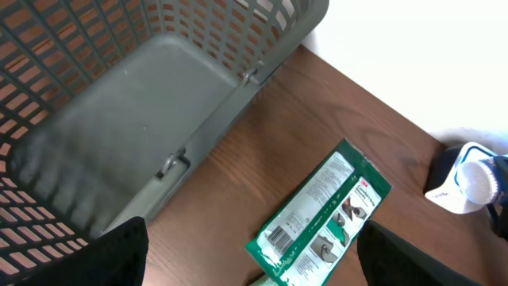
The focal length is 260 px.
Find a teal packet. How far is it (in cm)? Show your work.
Pixel: (300, 245)
Endpoints: (294, 195), (349, 245)
Size in the image = √((349 − 294)² + (245 − 195)²) = 74 px
Actual size ≈ 13.2 cm
Distance from the camera = focal length × actual size / size in the image = 260 × 13.2 / 74 = 46.4 cm
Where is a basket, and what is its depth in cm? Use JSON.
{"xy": [135, 75], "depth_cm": 48.6}
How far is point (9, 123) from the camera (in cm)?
38.1
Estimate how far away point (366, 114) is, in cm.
57.4
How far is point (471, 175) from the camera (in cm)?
45.8
